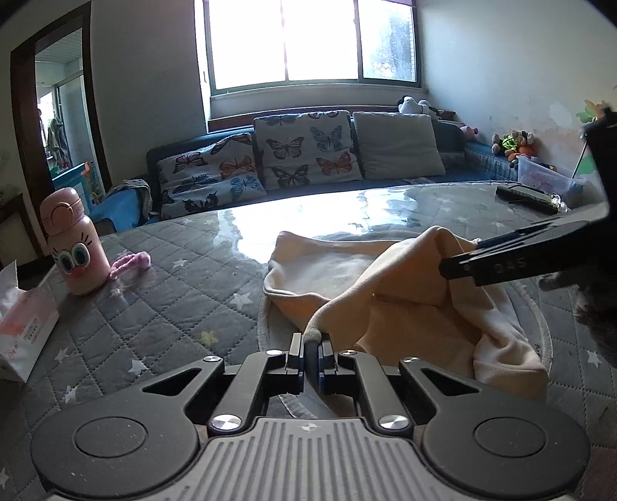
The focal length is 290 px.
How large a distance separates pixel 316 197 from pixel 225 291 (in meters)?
0.312

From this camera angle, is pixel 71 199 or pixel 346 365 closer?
pixel 346 365

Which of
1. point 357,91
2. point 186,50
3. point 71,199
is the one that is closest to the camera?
point 71,199

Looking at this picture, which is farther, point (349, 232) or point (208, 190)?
point (208, 190)

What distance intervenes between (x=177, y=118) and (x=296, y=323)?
190.2 cm

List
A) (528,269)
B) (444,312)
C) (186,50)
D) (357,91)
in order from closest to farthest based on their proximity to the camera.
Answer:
(528,269) → (444,312) → (186,50) → (357,91)

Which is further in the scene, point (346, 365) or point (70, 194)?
point (70, 194)

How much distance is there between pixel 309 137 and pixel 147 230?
54.73 inches

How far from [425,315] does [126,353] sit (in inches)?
11.46

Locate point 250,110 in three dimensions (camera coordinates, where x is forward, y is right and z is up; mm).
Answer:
(2179, -529, 1399)

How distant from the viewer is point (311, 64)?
7.134 feet

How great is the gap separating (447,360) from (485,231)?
313 mm

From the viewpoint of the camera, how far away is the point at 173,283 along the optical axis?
0.341 meters

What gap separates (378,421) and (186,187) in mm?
1668

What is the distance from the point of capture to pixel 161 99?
57.84 inches

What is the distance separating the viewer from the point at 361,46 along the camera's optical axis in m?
2.116

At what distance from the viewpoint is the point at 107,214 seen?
3.530 feet

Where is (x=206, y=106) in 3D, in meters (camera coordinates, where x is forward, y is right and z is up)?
(1.721, -0.750, 1.177)

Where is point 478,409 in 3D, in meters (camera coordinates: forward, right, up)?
(0.060, 0.044, -0.036)

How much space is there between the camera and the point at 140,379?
215mm

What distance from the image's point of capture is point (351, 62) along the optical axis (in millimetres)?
2211

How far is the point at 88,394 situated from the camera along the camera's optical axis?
0.193m

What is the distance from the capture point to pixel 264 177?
167.6 centimetres
